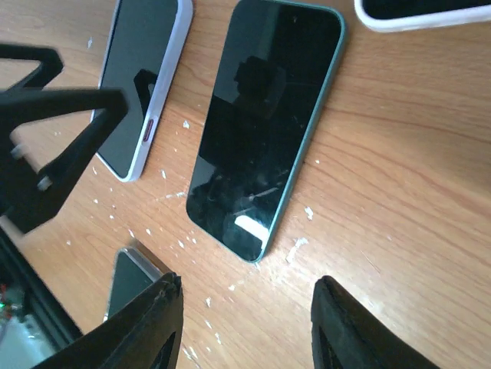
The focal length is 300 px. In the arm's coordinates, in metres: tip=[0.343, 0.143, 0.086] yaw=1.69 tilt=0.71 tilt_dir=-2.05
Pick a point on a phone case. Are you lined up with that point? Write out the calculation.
Phone case: pixel (139, 164)
Where the gripper would land if lowered straight down: (338, 229)
Gap right in the picture ≈ -0.160 m
Gap up in the picture ≈ 0.032 m
Picture right, in the arm's axes = (cos(yaw), sin(yaw)) = (cos(1.69), sin(1.69)) = (-0.119, 0.993)
Picture up, in the arm's axes = (-sin(yaw), cos(yaw)) = (-0.993, -0.119)
Move = gap right × picture right + gap up × picture up = -0.160 × (-0.119, 0.993) + 0.032 × (-0.993, -0.119) = (-0.013, -0.163) m
Target = tip + move = (0.343, 0.143) + (-0.013, -0.163) = (0.330, -0.020) m
Distance to move = √((-0.013)² + (-0.163)²) = 0.164 m
Lined up (within 0.02 m)? 0.164 ≥ 0.02, so no
